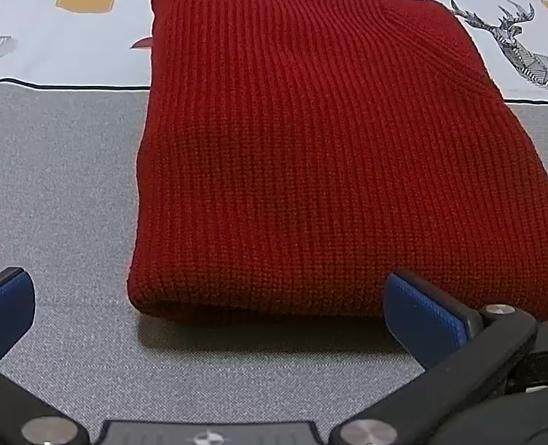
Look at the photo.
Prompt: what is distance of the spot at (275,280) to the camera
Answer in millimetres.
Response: about 240 millimetres

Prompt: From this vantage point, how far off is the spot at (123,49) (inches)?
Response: about 17.0 inches

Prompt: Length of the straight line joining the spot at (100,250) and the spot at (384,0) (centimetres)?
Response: about 27.1 centimetres

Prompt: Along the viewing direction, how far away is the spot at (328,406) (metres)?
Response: about 0.261 metres

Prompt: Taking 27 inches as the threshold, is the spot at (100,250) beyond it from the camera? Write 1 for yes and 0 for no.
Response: 0

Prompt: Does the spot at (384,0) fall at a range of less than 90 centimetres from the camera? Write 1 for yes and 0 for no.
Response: 1

